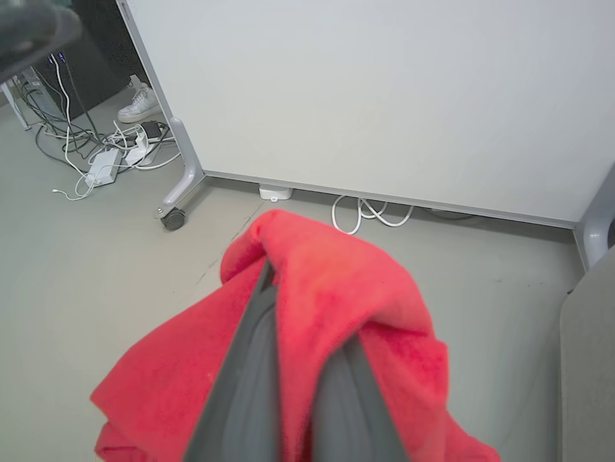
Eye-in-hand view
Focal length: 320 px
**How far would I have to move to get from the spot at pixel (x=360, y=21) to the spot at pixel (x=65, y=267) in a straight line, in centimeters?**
Around 91.5 cm.

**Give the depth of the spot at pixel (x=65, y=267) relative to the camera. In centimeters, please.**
It's 81.0 cm away.

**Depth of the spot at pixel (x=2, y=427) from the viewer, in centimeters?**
It's about 53.2 cm away.

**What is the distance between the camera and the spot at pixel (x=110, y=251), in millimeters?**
The depth is 831 mm.

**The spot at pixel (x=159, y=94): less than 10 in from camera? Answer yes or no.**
no

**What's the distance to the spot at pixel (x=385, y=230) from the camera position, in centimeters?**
It's about 76.9 cm away.

